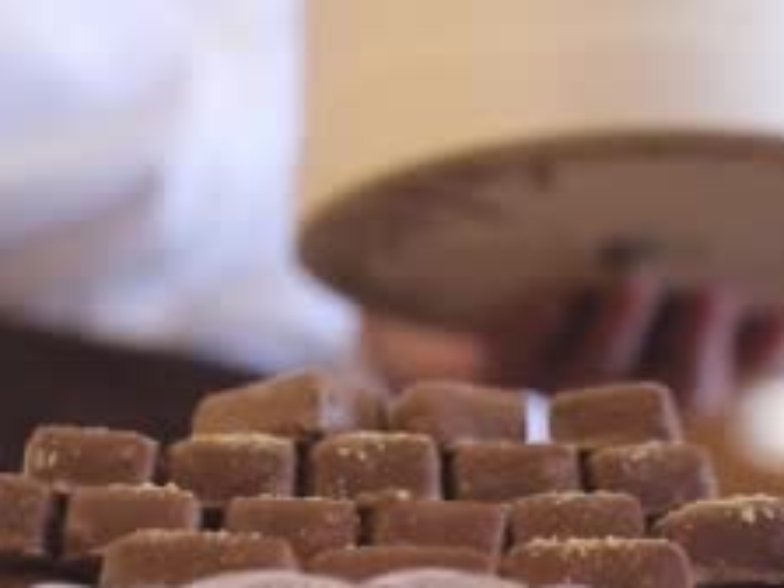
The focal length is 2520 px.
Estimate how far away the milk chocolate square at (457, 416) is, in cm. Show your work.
Edge pixels: (387, 413), (527, 413)
True span ≈ 3.0 cm
Span in pixels = 527 - 387 = 140 px
Distance = focal length × true span / span in pixels = 2520 × 3.0 / 140 = 54.0 cm
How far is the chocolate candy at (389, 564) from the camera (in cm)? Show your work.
Edge pixels: (309, 563), (495, 562)
True span ≈ 3.4 cm
Span in pixels = √((495 - 309)² + (563 - 562)²) = 186 px
Distance = focal length × true span / span in pixels = 2520 × 3.4 / 186 = 46.1 cm
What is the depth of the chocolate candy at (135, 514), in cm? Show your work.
Edge pixels: (61, 524), (201, 516)
True span ≈ 2.7 cm
Span in pixels = √((201 - 61)² + (524 - 516)²) = 140 px
Distance = focal length × true span / span in pixels = 2520 × 2.7 / 140 = 48.6 cm
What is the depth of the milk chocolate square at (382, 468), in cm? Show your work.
Edge pixels: (306, 465), (442, 465)
True span ≈ 2.7 cm
Span in pixels = 442 - 306 = 136 px
Distance = focal length × true span / span in pixels = 2520 × 2.7 / 136 = 50.0 cm
